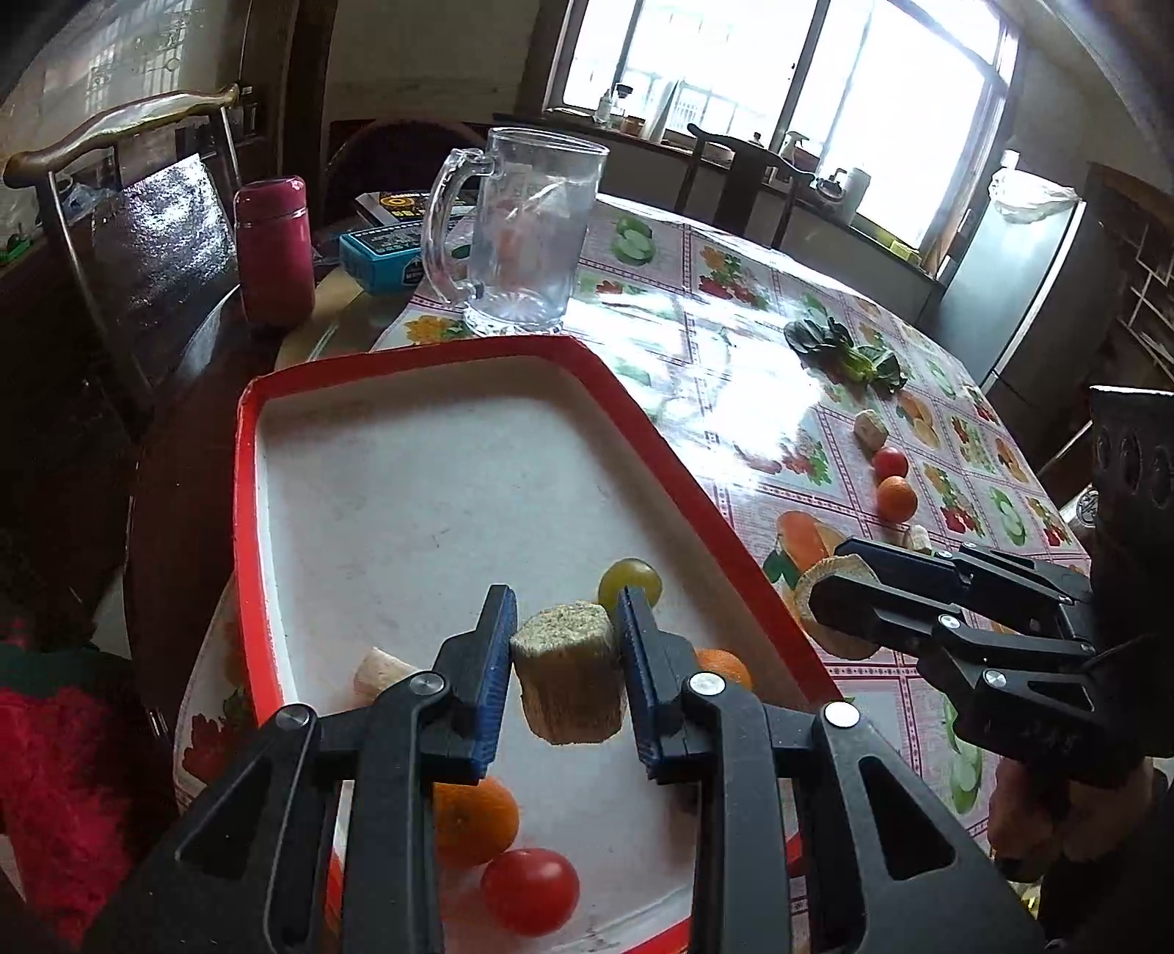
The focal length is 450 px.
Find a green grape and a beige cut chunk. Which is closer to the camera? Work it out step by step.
Green grape: at (629, 571), depth ≈ 18.3 cm
Beige cut chunk: at (381, 671), depth ≈ 13.6 cm
Depths: 13.6 < 18.3
Closer: beige cut chunk
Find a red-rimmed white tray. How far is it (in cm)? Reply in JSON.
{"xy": [405, 481], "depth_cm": 21.4}
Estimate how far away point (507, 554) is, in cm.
20.2
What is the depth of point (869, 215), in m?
1.29
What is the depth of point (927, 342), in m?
0.55
